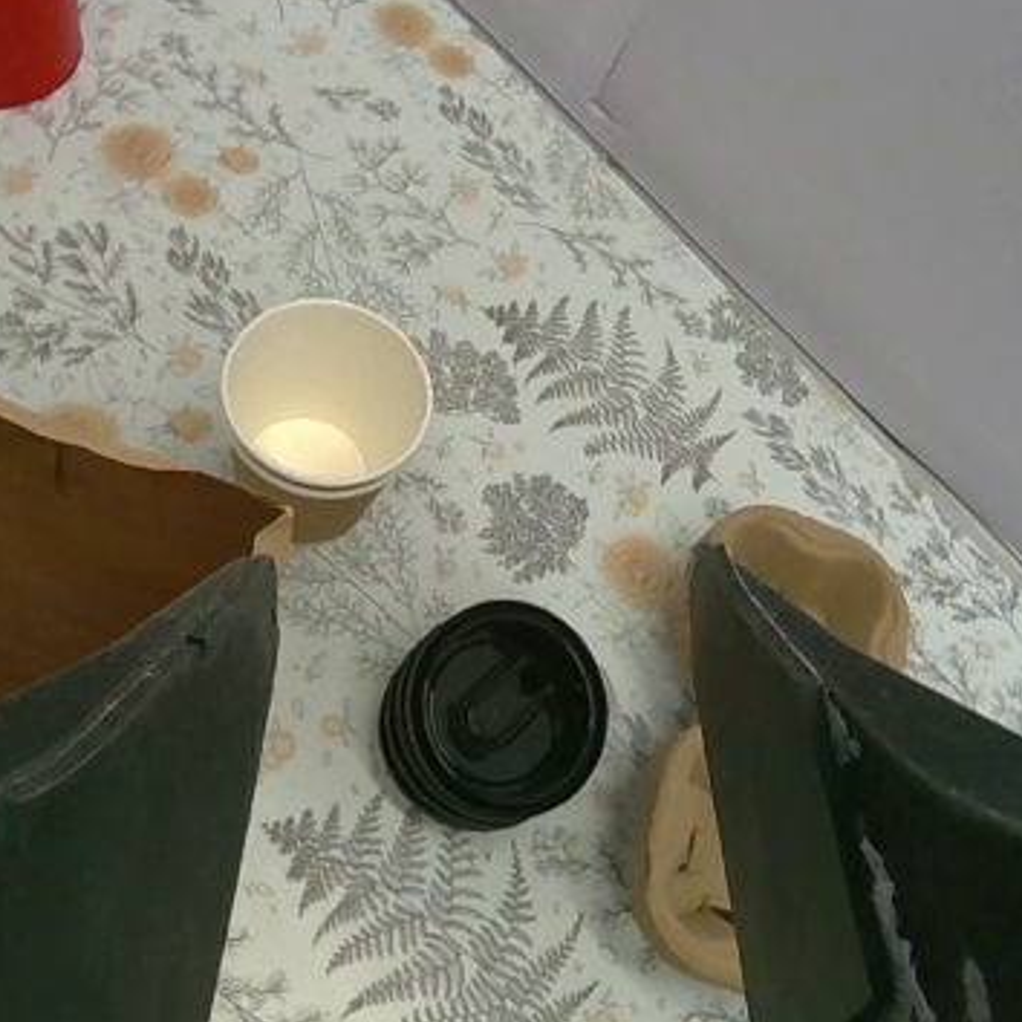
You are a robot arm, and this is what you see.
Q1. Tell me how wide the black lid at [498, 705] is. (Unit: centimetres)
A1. ~9.7 cm

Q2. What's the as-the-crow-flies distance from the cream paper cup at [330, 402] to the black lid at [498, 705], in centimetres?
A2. ~16.0 cm

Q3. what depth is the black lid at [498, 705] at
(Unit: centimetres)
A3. ~48.8 cm

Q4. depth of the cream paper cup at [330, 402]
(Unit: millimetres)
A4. ~534 mm

